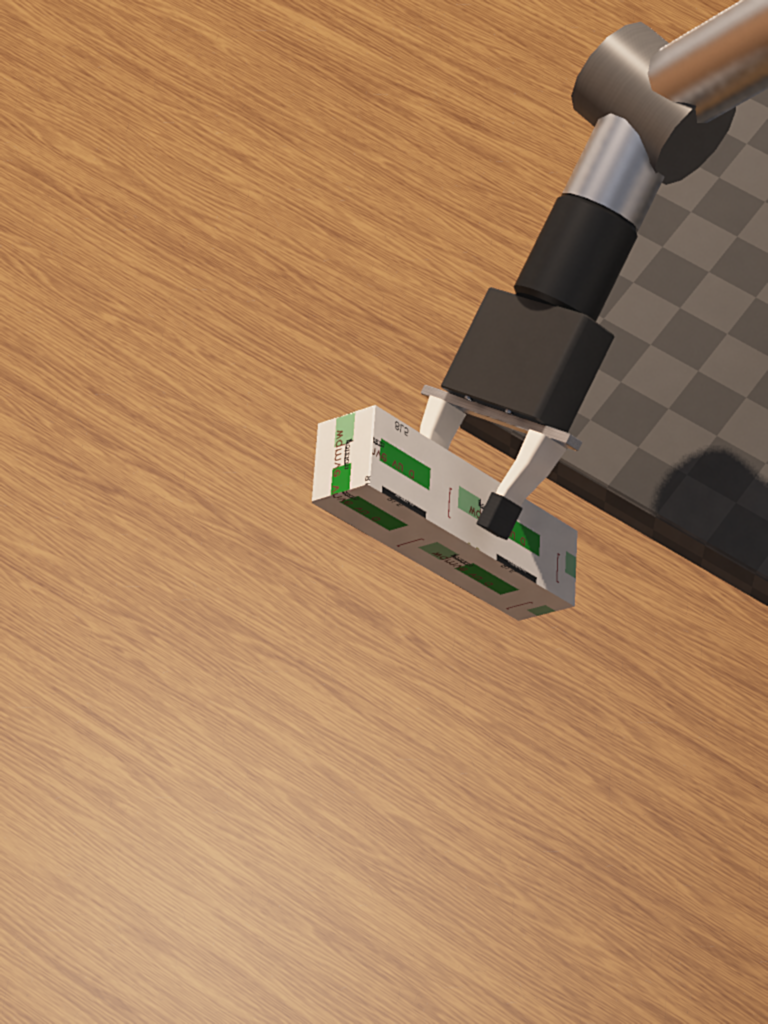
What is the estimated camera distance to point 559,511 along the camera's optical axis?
102.49 inches

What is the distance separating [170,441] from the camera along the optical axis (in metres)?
2.64

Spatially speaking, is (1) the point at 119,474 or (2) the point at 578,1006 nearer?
(2) the point at 578,1006

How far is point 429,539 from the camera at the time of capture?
4.879ft

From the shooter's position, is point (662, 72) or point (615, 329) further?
point (615, 329)

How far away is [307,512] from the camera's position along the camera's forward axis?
2.60 meters

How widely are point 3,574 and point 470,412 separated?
111.1 cm

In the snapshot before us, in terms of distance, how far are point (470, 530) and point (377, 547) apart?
3.573ft

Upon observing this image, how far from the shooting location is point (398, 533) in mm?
1483

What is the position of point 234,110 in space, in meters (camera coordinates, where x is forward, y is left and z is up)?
(2.868, 0.158, 0.423)

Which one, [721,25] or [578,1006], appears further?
[578,1006]

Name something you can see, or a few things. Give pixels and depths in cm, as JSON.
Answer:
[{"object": "box", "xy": [441, 514], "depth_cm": 147.6}]

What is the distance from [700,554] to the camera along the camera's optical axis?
1666mm

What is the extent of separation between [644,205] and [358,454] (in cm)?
22.5

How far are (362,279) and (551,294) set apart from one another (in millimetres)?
1259

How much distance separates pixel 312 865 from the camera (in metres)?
2.40

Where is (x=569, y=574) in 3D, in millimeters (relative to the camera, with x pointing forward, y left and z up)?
(1560, -106, -36)

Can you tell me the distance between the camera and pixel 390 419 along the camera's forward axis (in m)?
1.46
